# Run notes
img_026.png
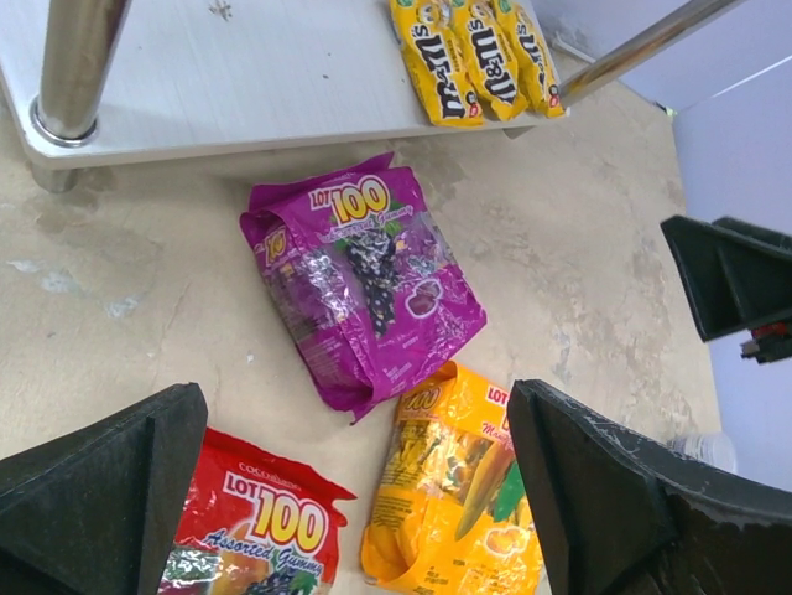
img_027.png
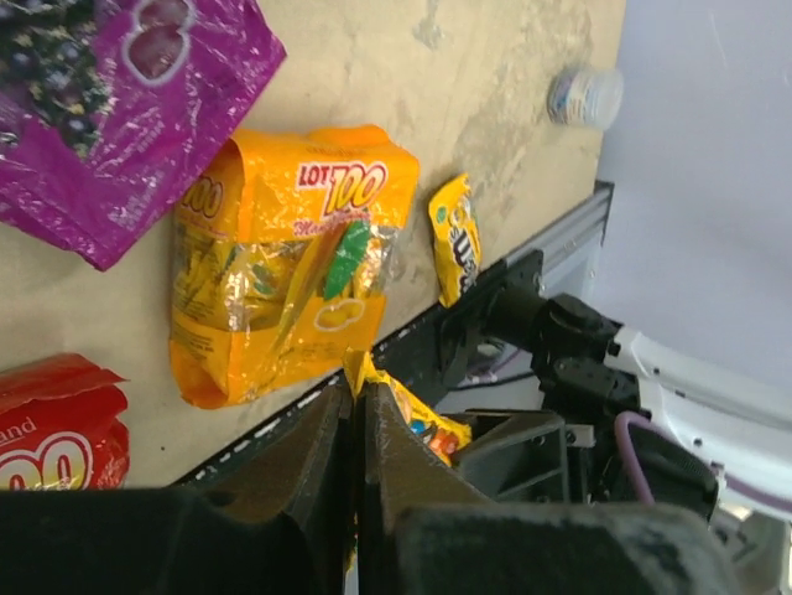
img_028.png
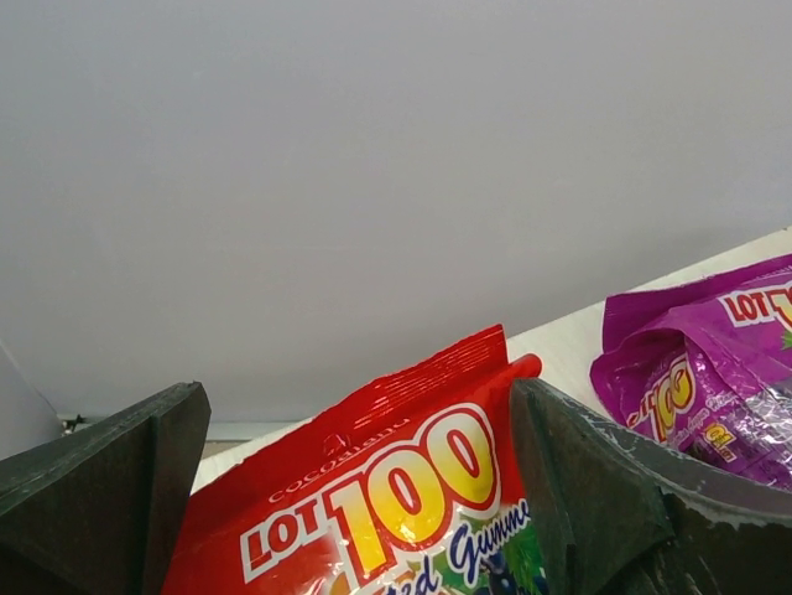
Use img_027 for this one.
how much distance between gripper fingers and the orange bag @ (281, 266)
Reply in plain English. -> Measured at the fingertips, my distance to the orange bag @ (281, 266) is 15.2 centimetres.
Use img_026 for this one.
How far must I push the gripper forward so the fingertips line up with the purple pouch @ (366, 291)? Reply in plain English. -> Looking down the gripper's axis, the fingertips are behind the purple pouch @ (366, 291) by 17.6 centimetres.
